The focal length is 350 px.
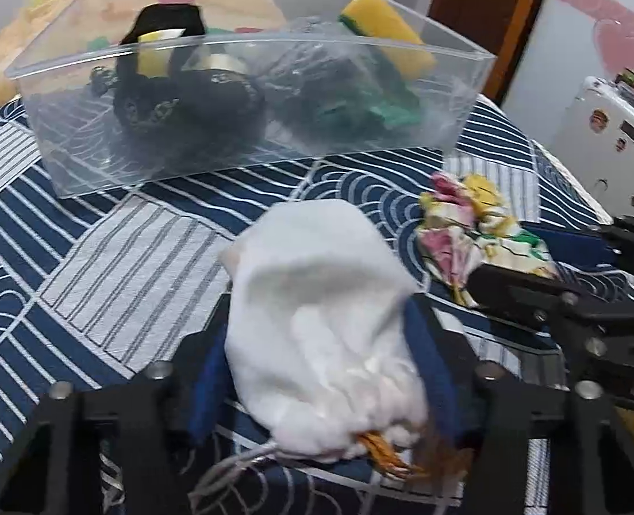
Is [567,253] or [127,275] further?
[567,253]

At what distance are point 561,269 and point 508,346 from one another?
0.248ft

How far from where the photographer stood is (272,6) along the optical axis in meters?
0.24

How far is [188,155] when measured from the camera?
155 mm

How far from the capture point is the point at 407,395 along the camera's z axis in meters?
0.10

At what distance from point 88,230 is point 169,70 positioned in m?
0.08

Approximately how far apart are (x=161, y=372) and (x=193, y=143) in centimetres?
11.0

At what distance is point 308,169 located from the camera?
0.19 m

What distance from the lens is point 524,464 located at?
0.05 metres

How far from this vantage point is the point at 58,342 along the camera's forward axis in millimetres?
105

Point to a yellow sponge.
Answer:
(383, 31)

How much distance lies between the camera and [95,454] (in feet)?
0.20

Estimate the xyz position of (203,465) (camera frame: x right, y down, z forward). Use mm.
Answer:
(-35, 66, 93)

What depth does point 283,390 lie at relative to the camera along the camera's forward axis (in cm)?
9.6

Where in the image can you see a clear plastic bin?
(245,100)

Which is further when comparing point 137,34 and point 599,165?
point 599,165

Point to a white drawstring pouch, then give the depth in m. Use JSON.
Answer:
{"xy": [319, 307], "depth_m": 0.109}

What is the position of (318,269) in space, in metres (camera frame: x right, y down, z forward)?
(0.001, 0.004, 0.108)

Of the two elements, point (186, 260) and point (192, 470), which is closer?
point (192, 470)

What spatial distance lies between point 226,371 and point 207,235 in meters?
0.07

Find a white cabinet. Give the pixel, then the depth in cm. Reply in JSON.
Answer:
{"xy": [624, 152], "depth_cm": 52.1}
